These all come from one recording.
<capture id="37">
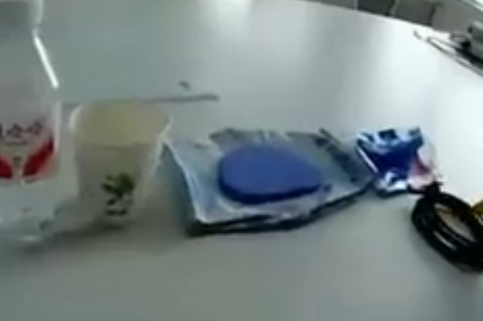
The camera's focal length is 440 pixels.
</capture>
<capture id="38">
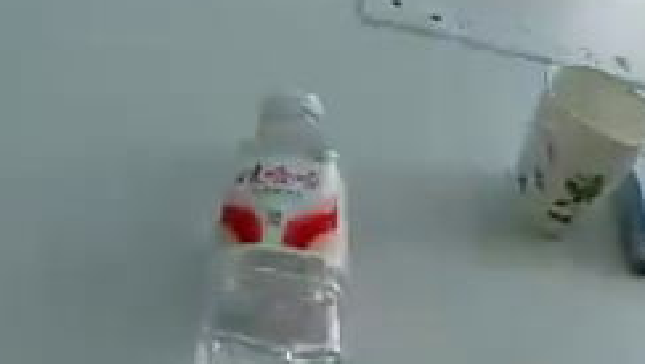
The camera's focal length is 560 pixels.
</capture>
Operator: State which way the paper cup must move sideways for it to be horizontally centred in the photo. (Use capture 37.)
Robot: Right.
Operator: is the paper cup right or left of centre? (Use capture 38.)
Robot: Right.
